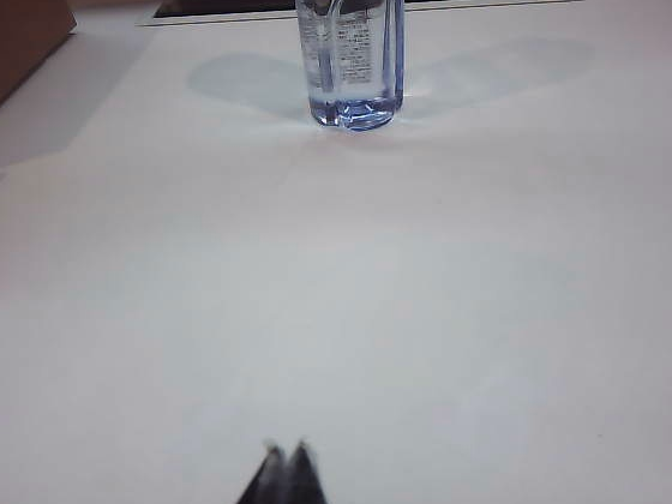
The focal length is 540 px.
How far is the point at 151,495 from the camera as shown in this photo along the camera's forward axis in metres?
0.194

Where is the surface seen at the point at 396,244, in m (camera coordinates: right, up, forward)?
(0.030, 0.004, 0.272)

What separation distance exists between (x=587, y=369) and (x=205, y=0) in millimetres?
489

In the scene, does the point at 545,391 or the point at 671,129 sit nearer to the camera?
the point at 545,391

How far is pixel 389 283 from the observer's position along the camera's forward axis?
254mm

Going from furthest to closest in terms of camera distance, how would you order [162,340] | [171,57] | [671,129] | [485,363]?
[171,57], [671,129], [162,340], [485,363]

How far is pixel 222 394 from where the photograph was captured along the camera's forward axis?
0.219 m

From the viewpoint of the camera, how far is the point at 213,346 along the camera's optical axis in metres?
0.237

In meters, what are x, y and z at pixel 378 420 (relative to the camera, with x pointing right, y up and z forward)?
(0.016, -0.063, 0.206)

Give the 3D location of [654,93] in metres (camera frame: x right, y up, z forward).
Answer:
(0.207, 0.103, 0.352)

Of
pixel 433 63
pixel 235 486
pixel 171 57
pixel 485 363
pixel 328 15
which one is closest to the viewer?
pixel 235 486

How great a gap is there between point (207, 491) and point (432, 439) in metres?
0.081

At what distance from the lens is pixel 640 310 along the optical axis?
0.762 feet

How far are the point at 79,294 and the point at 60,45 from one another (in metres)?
0.320

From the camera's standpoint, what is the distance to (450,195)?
296mm

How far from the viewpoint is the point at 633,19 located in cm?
43.1

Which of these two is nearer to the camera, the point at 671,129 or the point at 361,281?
the point at 361,281

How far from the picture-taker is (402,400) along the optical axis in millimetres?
211

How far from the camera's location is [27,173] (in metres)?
0.343

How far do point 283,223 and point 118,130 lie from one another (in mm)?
160

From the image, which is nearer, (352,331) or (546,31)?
(352,331)

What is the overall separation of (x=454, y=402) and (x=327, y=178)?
155mm

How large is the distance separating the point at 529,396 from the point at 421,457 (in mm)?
49
